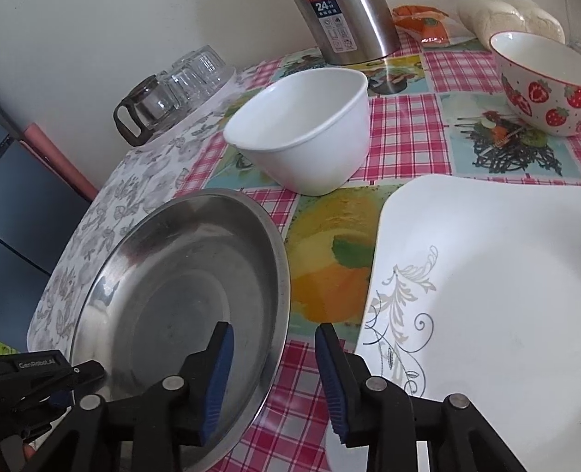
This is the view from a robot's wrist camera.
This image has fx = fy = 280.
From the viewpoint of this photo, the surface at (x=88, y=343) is 20.2 centimetres away.
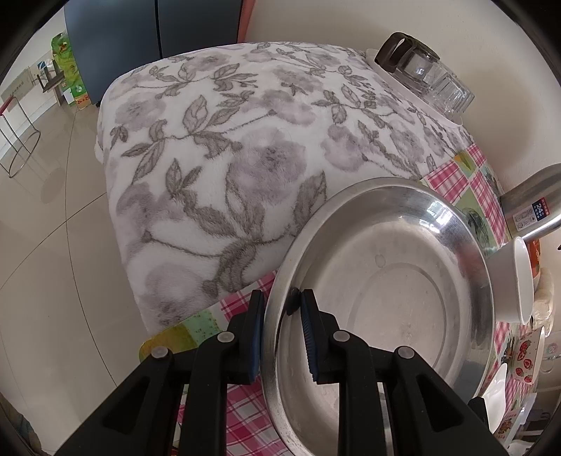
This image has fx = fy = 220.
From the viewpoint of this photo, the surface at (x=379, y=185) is 13.4 centimetres away.
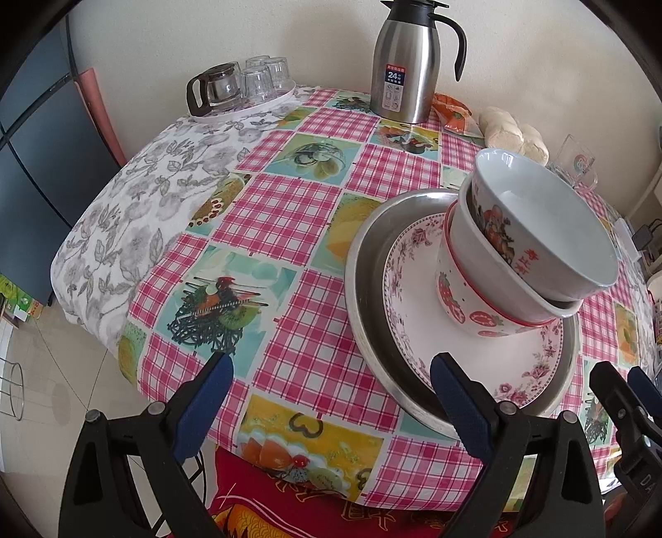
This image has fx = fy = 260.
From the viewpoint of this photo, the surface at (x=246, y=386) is 19.2 centimetres away.
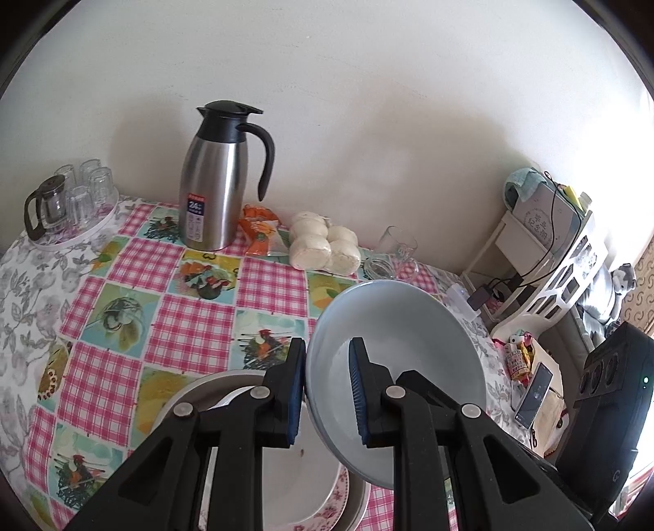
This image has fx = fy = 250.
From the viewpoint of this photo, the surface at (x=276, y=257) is 50.4 centimetres away.
